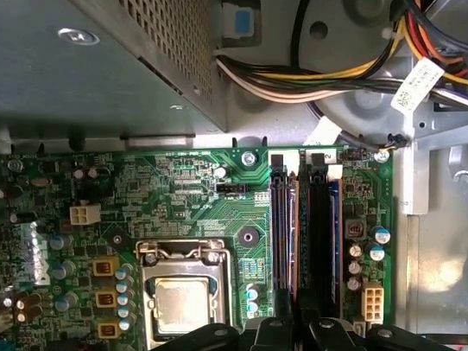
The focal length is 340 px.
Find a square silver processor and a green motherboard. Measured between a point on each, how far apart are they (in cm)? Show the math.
Square silver processor: at (182, 302), depth ≈ 19.2 cm
Green motherboard: at (121, 250), depth ≈ 19.5 cm
Offset in the image plane ≈ 4.6 cm
Depth offset = 19.5 − 19.2 = 0.3 cm
Straight-line distance = √(offset in the image plane² + depth offset²) = √(4.6² + 0.3²) = 4.6 cm
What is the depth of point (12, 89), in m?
0.091
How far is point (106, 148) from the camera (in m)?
0.194
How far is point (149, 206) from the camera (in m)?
0.192
